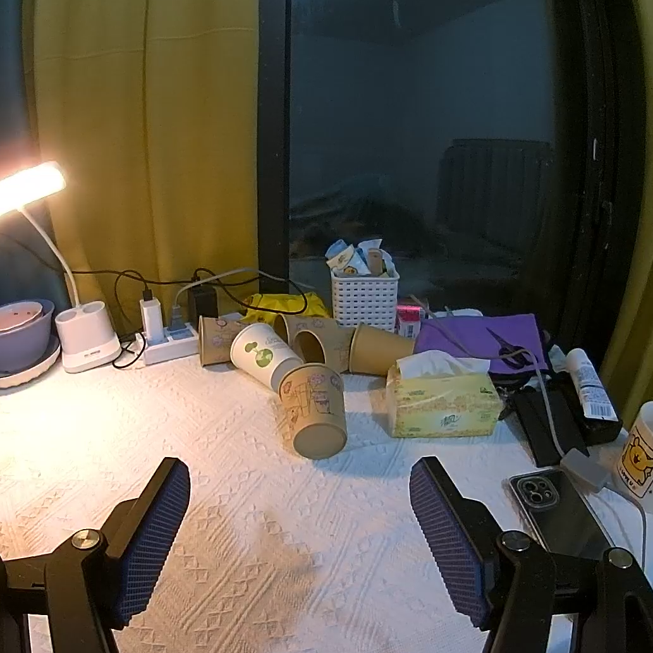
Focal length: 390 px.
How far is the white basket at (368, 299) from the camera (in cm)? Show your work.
Real size ≈ 9.5 cm
Edges: (332, 301), (396, 301)
Apparent size = 396 - 332 = 64 px
Depth = focal length · real size / apparent size = 390 · 9.5 / 64 = 57.9 cm
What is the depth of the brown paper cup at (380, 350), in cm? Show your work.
Real size ≈ 5.8 cm
Edges: (374, 374), (386, 331)
Apparent size = √((386 - 374)² + (374 - 331)²) = 45 px
Depth = focal length · real size / apparent size = 390 · 5.8 / 45 = 50.3 cm
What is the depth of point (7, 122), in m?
0.365
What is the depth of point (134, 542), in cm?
7.4
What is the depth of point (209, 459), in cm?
38.1
